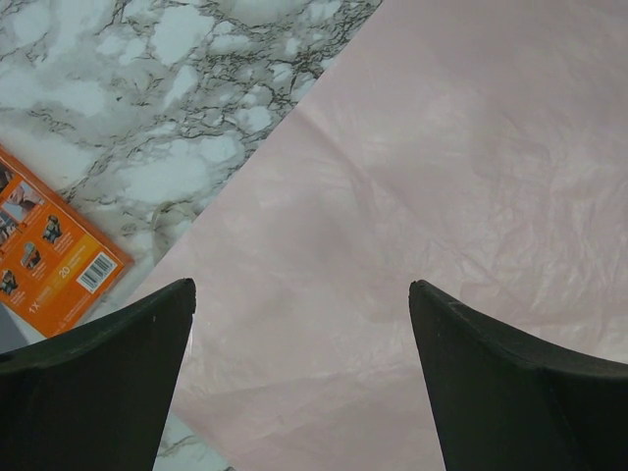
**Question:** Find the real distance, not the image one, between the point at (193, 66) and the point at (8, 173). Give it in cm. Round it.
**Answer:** 18 centimetres

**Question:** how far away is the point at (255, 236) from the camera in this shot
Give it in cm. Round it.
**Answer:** 35 centimetres

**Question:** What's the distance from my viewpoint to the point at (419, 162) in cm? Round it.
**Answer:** 35 centimetres

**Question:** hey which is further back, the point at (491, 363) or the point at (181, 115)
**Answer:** The point at (181, 115)

